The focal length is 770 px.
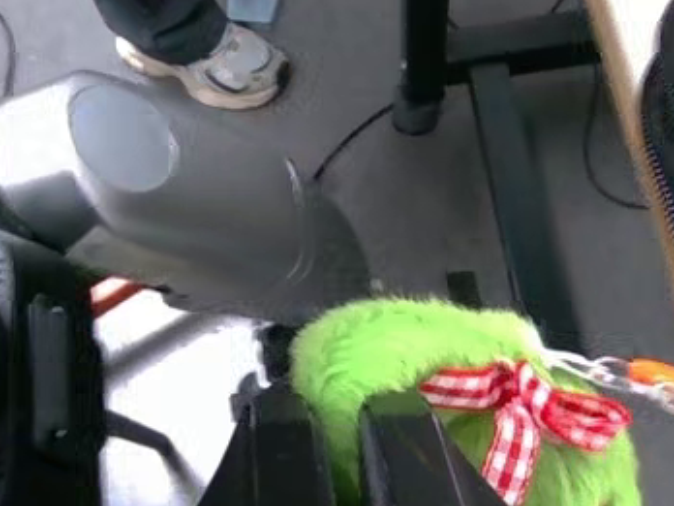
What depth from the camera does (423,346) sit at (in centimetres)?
10.5

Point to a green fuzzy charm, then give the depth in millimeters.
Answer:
[494,446], 103 millimeters

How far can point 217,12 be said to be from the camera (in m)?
0.961

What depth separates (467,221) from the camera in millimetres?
939

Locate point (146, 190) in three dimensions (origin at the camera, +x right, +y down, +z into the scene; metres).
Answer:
(-0.069, -0.022, 0.273)

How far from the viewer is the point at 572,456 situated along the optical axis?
0.111 m

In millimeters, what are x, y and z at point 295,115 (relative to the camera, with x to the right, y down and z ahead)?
(-55, -175, 1001)

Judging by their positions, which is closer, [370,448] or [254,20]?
[370,448]

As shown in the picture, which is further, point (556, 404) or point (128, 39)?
point (128, 39)

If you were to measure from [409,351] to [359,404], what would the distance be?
0.015 m

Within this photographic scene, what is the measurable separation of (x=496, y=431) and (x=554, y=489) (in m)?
0.016

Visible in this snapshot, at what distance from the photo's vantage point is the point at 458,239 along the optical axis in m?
0.933

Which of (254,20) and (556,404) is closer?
(556,404)

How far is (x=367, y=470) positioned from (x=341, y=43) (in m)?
1.000

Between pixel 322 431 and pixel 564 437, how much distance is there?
0.125ft

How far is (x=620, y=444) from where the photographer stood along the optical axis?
118 millimetres

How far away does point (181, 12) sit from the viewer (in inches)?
36.48

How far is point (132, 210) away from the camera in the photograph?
0.269m
